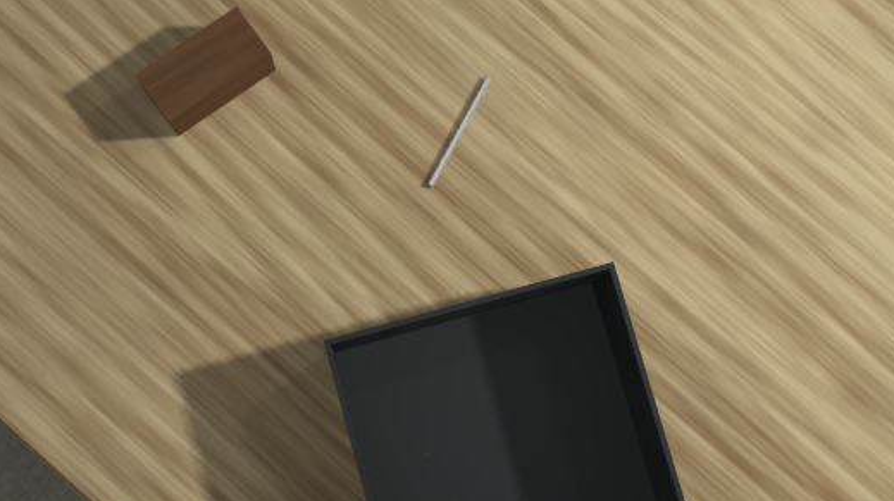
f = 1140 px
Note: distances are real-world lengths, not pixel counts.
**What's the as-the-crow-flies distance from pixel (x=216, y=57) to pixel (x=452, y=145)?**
11.1 centimeters

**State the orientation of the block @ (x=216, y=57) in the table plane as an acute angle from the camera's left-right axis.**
36°

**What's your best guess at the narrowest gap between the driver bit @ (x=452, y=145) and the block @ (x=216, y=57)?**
8.6 centimeters

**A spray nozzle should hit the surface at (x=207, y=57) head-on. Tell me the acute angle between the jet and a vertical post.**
0°

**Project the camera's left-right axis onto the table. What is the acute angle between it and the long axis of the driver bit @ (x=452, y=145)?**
62°

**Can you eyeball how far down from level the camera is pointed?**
80°

